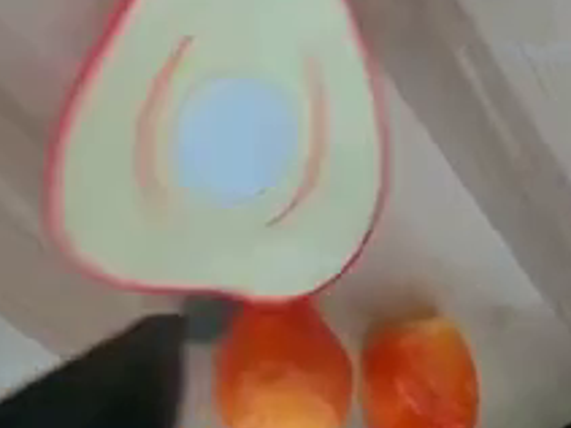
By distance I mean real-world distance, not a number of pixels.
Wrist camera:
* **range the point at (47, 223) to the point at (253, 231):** 4.4 centimetres
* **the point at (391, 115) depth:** 17.6 centimetres
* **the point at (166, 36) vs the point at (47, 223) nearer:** the point at (166, 36)
